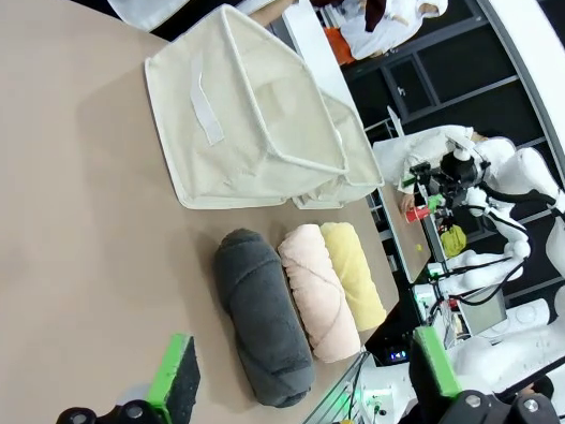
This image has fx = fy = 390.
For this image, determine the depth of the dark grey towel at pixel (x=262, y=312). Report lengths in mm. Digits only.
414
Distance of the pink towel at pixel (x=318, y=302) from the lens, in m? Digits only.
0.569
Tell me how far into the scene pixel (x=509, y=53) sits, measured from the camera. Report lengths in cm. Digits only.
388.4
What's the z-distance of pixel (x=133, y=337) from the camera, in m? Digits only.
0.323
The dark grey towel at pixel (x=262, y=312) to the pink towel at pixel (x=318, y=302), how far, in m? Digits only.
0.175
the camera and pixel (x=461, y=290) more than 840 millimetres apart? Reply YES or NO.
YES.
